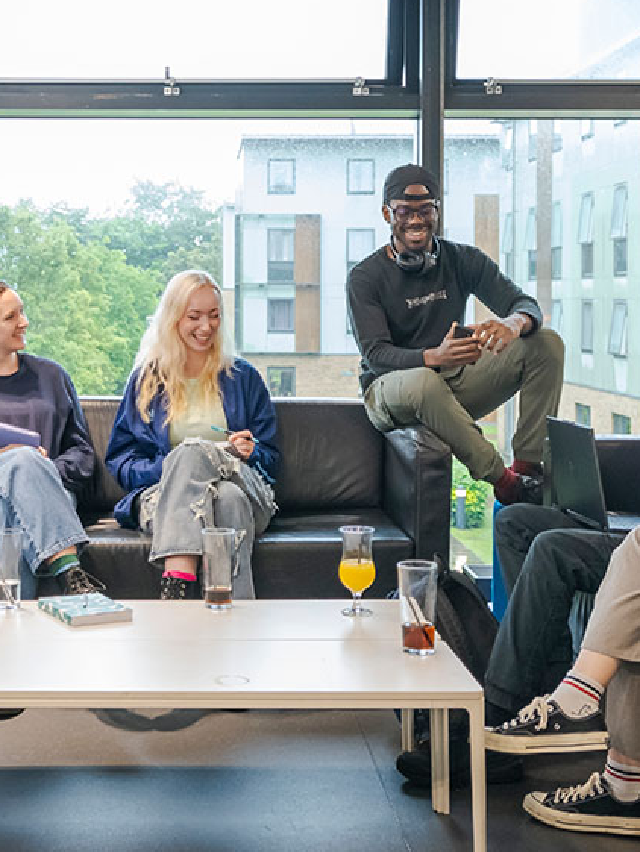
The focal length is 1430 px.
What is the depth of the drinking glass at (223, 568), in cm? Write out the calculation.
Edges: (220, 526), (220, 610)
Real size ≈ 18.7 cm
Size in the image = 610 − 526 = 84 px
Depth = focal length × real size / size in the image = 1430 × 18.7 / 84 = 318.3 cm
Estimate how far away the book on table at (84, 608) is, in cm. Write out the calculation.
Edges: (44, 612), (127, 606)
Real size ≈ 18.1 cm
Size in the image = √((127 − 44)² + (612 − 606)²) = 83 px
Depth = focal length × real size / size in the image = 1430 × 18.1 / 83 = 311.8 cm
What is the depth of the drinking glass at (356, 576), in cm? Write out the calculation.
Edges: (356, 524), (356, 617)
Real size ≈ 19.7 cm
Size in the image = 617 − 524 = 93 px
Depth = focal length × real size / size in the image = 1430 × 19.7 / 93 = 302.9 cm
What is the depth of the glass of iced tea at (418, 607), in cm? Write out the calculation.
Edges: (417, 559), (417, 655)
Real size ≈ 18.9 cm
Size in the image = 655 − 559 = 96 px
Depth = focal length × real size / size in the image = 1430 × 18.9 / 96 = 281.5 cm
